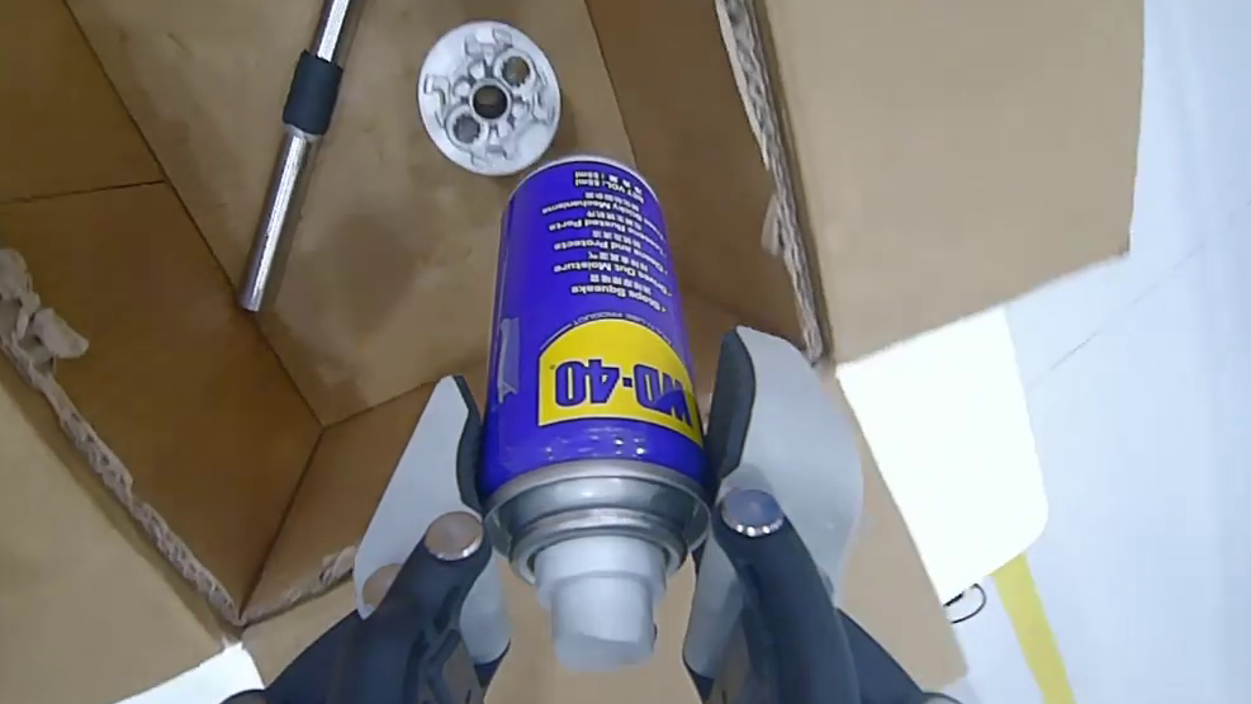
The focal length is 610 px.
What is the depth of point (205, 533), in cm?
21.5
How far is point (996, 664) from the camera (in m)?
1.613
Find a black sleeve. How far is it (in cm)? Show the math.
Location: (326, 74)
Opposite edges: (301, 132), (323, 58)
Size in the image = √((323 - 301)² + (132 - 58)²) = 77 px
Actual size ≈ 3.5 cm
Distance = focal length × actual size / size in the image = 610 × 3.5 / 77 = 27.7 cm
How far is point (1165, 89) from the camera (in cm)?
112.6
